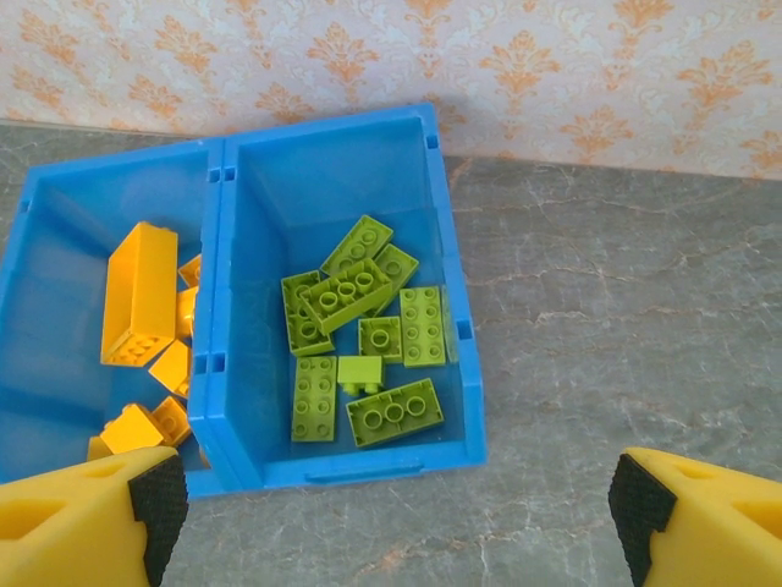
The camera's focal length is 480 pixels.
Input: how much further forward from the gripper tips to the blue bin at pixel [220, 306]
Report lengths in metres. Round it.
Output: 0.19 m.
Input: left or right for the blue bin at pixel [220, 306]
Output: Left.
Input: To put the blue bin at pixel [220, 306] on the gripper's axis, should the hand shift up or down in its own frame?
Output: Down.
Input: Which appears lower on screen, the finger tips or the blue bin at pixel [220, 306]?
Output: The finger tips.
